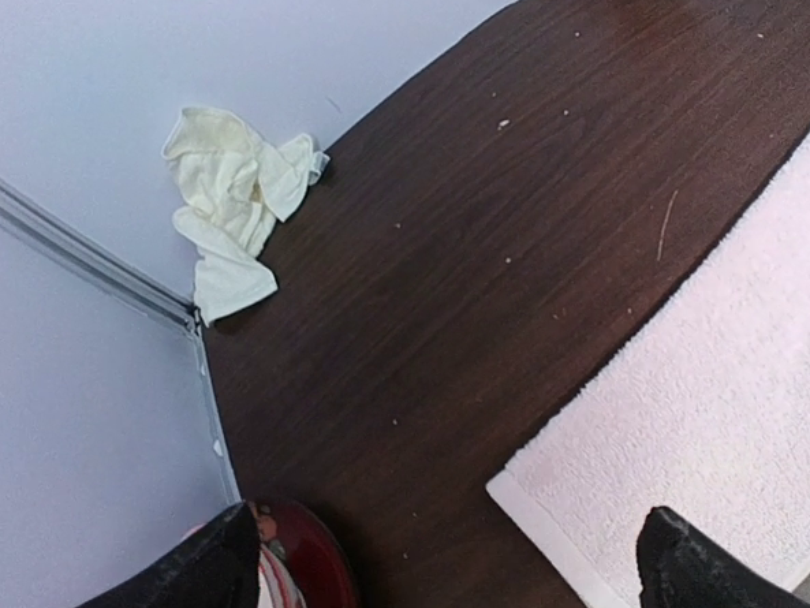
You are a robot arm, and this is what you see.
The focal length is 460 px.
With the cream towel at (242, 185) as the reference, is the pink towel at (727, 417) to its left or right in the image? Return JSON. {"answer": "right"}
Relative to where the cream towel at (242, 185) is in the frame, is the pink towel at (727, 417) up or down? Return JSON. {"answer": "down"}
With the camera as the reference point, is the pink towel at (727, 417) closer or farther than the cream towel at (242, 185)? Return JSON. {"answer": "closer"}
